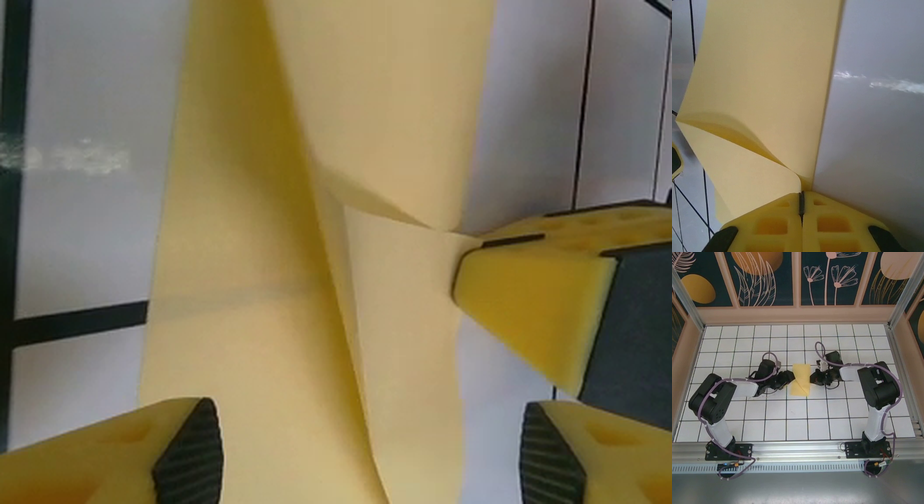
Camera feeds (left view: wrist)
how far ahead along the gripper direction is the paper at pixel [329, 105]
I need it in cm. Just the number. 6.3
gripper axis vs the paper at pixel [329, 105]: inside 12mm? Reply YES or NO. NO
